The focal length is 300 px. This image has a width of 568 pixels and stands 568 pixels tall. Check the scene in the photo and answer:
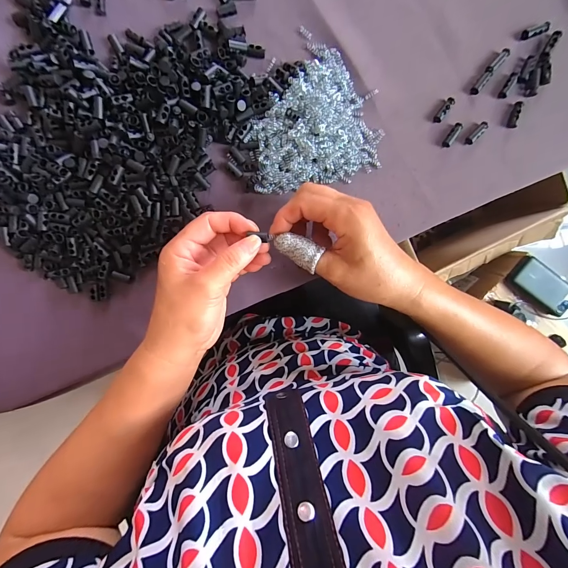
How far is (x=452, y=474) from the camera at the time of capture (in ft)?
0.62

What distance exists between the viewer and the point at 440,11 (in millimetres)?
300

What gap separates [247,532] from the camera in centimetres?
17.9

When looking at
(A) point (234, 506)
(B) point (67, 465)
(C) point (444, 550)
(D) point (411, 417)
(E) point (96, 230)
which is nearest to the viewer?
(C) point (444, 550)

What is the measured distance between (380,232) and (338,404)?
0.455ft

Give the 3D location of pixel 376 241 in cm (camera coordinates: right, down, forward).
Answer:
(7.2, -3.3, 23.3)

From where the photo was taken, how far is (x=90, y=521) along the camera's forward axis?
241 millimetres

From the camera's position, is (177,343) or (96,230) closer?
(177,343)

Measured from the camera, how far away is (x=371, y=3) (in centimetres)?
29.6

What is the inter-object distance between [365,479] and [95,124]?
0.36 m

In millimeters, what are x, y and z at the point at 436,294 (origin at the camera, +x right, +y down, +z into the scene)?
(130, 9, 256)

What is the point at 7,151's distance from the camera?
280 millimetres

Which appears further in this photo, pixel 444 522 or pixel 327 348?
pixel 327 348

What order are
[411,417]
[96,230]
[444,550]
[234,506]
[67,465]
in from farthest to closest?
[96,230], [67,465], [411,417], [234,506], [444,550]

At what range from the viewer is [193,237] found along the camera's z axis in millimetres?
247

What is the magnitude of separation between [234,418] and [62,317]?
0.722 feet

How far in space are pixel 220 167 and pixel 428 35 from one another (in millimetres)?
249

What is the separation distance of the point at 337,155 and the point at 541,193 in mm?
669

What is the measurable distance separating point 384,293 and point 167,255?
0.582 ft

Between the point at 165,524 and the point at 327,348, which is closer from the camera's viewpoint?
the point at 165,524

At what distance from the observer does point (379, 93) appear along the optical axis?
30.5cm

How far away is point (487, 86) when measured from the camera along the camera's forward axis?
1.022ft

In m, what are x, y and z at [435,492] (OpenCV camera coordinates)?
(0.091, 0.124, 0.180)
